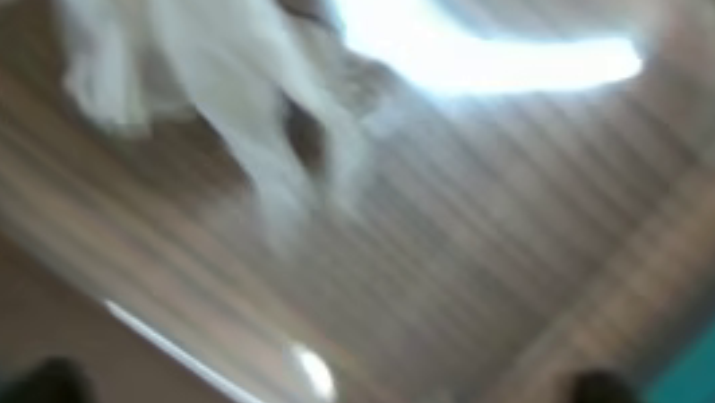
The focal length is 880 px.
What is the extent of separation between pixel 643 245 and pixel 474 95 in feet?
0.20

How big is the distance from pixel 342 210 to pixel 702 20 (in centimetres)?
10.0

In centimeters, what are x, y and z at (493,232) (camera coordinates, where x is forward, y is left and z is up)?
(22.4, -3.4, -0.7)

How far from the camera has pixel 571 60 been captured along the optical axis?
211 mm

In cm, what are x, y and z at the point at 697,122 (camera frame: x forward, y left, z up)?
(22.0, -8.5, 2.0)

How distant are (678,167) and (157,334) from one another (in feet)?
0.45

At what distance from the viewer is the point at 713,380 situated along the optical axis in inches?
9.53

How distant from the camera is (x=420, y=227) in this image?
221 millimetres

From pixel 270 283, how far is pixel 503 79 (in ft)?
0.25

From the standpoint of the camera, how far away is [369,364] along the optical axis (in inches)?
9.14

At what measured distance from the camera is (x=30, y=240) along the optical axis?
209 millimetres

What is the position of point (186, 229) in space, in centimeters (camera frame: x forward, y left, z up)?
(21.3, 4.2, -0.6)

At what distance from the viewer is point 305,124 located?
20.8cm

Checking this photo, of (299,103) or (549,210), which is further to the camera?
(549,210)

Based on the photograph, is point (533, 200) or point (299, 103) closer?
point (299, 103)

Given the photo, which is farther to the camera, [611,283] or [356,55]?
[611,283]

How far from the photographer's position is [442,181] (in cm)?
21.7

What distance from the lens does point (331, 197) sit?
0.21m

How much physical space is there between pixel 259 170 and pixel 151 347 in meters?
0.07

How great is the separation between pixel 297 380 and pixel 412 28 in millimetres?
95

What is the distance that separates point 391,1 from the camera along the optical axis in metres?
0.20
